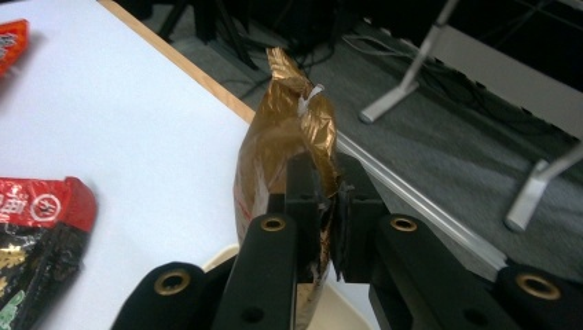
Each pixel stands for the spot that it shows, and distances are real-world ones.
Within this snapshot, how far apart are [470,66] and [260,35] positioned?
1.029 m

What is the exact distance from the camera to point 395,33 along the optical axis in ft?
6.406

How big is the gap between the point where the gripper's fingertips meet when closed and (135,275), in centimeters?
25.2

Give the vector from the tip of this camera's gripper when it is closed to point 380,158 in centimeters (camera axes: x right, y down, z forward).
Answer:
(38.6, -3.2, 121.0)

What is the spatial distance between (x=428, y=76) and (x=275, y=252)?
1.970 meters

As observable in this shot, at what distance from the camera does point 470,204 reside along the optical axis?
1258 mm

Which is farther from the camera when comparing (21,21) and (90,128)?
(21,21)

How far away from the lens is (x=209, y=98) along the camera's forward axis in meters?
0.446

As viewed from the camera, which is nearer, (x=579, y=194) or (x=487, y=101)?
(x=579, y=194)

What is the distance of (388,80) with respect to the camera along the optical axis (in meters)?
1.683

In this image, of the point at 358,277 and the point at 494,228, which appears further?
the point at 494,228

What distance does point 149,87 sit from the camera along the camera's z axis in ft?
1.443

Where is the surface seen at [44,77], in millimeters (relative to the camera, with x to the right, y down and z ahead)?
(-345, -122, 416)

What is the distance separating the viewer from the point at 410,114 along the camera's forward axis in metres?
1.534

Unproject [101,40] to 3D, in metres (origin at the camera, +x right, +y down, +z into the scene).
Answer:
(-0.311, -0.203, 0.486)

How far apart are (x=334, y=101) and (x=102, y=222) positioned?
1.322m

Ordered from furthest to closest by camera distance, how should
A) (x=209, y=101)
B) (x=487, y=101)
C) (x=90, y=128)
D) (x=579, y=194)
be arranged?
(x=487, y=101) > (x=579, y=194) > (x=209, y=101) > (x=90, y=128)

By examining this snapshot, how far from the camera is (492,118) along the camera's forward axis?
1633 millimetres

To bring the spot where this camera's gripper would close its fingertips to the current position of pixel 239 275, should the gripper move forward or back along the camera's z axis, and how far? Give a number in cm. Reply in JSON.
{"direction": "back", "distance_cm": 5.7}

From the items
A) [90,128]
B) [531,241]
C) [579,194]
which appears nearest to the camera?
[90,128]

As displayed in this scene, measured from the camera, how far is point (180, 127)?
403 mm

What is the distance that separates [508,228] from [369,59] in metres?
1.135

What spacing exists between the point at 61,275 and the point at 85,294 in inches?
1.06

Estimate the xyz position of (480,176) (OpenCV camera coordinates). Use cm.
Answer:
(87.0, 5.6, 136.3)

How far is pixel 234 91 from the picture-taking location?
1415mm

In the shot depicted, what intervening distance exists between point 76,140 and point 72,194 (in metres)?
0.106

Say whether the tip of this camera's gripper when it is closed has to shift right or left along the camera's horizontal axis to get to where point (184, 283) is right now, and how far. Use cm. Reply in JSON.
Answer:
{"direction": "left", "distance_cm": 2.9}
